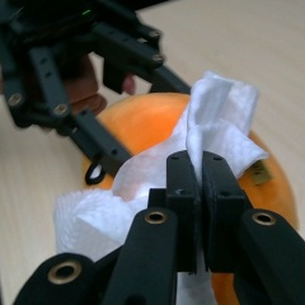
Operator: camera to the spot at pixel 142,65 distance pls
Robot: 6.9 inches
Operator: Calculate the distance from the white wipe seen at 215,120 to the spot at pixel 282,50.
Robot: 13.6 inches
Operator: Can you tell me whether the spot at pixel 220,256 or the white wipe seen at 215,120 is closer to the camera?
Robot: the spot at pixel 220,256
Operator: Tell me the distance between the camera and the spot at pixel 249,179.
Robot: 4.6 inches
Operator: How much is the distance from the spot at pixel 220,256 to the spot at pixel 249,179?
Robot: 2.1 inches
